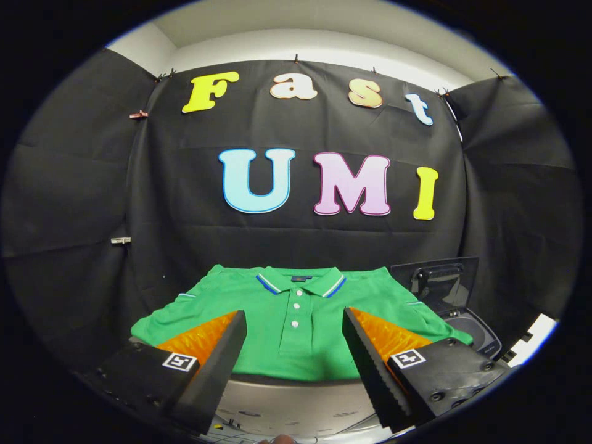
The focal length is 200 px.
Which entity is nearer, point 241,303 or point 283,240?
point 241,303

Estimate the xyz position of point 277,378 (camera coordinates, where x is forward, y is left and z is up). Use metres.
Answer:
(0.127, 0.016, -0.159)

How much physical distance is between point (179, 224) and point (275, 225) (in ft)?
1.451

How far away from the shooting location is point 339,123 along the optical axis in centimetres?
83.4

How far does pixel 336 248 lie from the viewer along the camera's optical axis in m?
0.869

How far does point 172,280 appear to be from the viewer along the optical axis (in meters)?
0.823

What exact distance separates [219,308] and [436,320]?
0.940 feet

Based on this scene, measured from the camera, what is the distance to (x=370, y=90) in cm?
83.1

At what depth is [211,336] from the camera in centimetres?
9.5

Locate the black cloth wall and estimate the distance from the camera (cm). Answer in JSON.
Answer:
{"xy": [172, 203], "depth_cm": 78.9}

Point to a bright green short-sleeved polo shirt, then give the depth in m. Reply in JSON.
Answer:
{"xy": [296, 308], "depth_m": 0.247}

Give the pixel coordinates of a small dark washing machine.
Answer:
[472,330]

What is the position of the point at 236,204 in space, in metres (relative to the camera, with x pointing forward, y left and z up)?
(0.820, 0.249, 0.086)

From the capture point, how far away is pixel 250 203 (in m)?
0.826

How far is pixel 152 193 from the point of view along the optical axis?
76.9 centimetres

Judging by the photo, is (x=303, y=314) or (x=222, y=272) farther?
(x=222, y=272)

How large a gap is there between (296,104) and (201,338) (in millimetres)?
1020

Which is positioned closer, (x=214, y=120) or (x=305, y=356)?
(x=305, y=356)

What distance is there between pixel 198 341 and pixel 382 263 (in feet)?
3.075

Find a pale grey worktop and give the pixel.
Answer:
[296, 394]

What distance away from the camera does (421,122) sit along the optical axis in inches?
34.02
